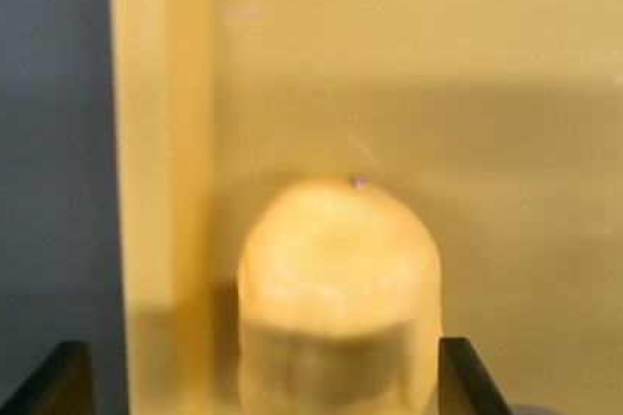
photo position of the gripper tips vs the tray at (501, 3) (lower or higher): Lower.
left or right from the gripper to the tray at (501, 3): Right.
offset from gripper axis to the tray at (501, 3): 3.0 inches right, 4.3 inches up.
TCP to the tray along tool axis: 1.7 inches.
